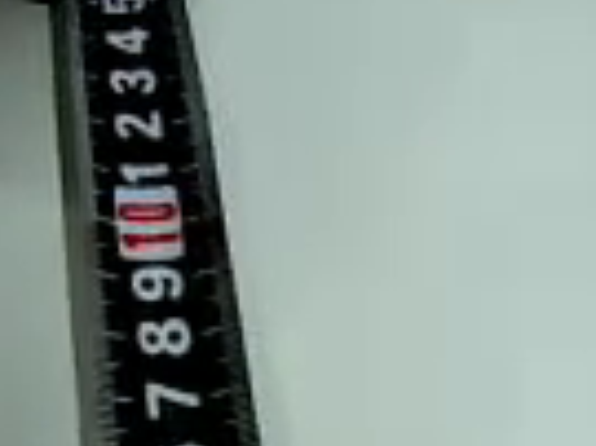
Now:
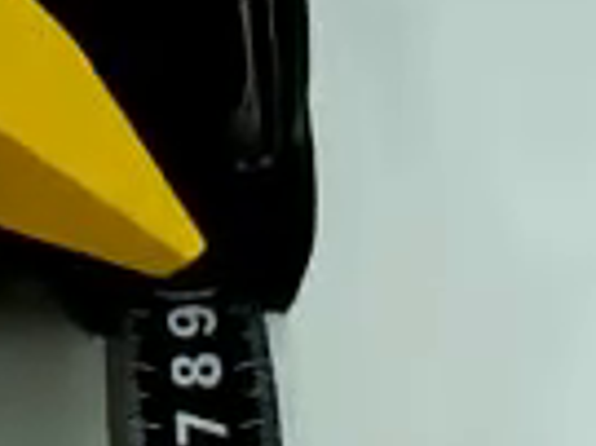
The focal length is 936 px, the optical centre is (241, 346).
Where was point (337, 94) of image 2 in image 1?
out of view
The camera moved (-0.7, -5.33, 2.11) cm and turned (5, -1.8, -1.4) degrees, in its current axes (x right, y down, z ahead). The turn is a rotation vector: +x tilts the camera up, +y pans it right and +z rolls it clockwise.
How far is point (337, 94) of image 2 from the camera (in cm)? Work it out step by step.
Match in image 1: out of view, so can't triangulate
Estimated depth ≈ 18.3 cm
